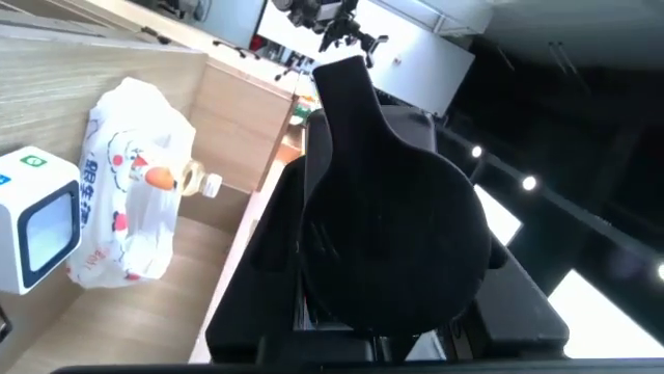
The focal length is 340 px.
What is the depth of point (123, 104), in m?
0.460
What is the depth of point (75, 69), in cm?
37.2
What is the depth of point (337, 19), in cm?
179.7
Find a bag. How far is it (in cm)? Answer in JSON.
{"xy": [120, 258], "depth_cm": 48.2}
